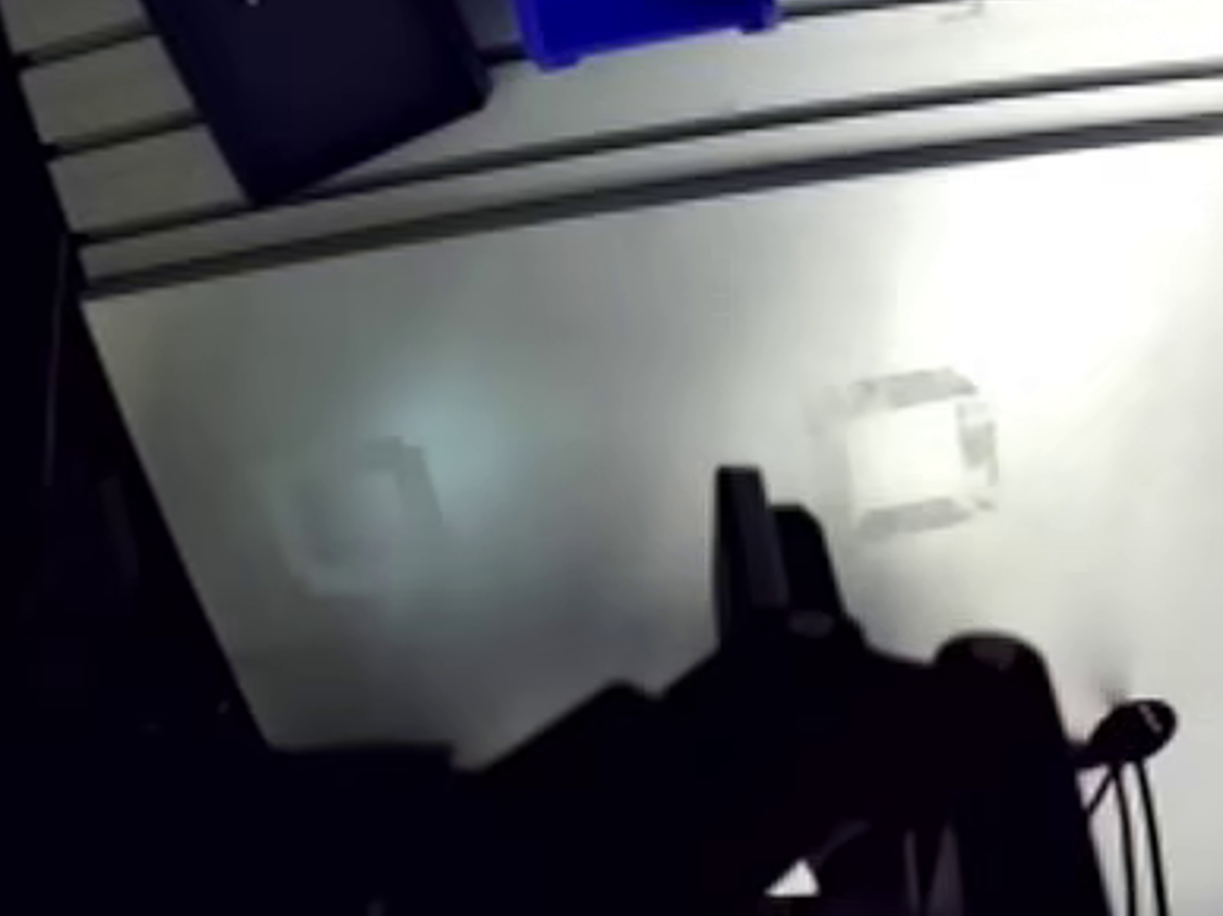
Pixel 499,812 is 48 cm above the work surface.
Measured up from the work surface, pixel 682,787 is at 47 cm.
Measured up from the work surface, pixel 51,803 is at 48 cm.
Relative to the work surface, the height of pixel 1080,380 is 0 cm.
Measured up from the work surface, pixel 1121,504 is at 0 cm.
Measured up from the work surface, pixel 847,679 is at 45 cm.
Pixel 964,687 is 45 cm above the work surface.
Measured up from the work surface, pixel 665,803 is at 47 cm.
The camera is 54 cm above the work surface.
